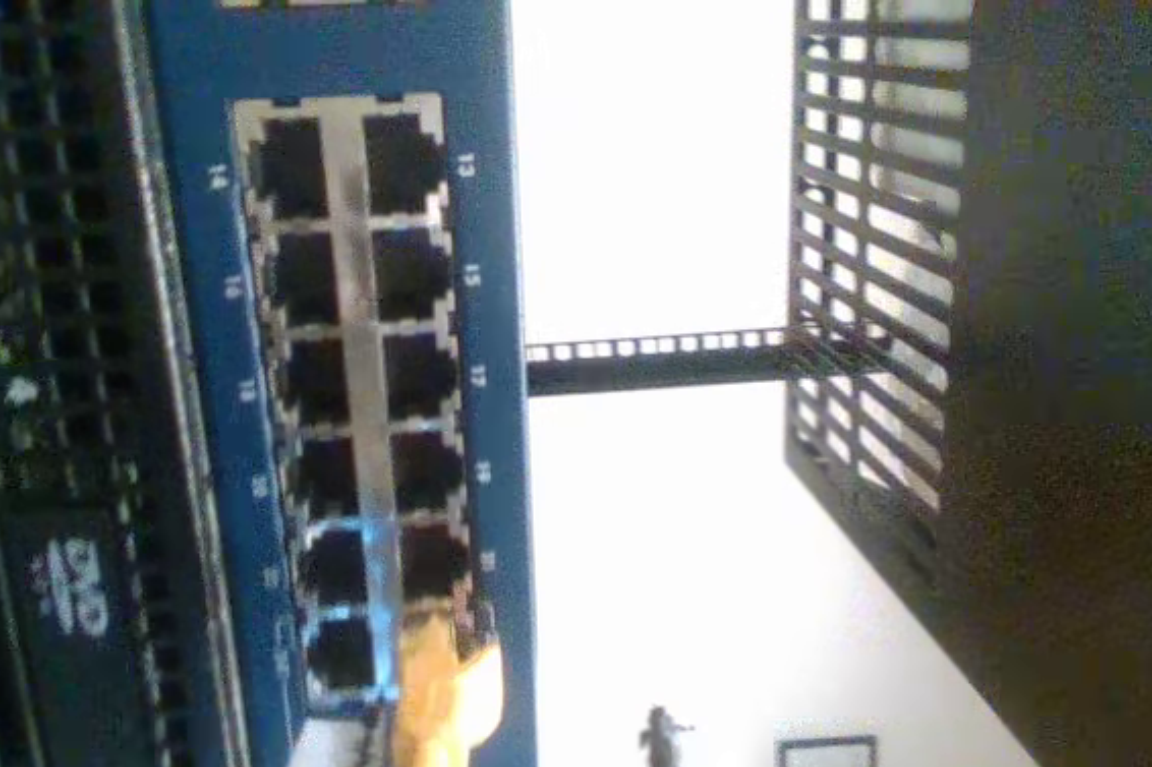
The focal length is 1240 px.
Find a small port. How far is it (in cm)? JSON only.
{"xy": [412, 263], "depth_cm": 16.4}
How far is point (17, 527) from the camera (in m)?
0.161
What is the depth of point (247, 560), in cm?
17.7
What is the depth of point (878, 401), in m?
0.477
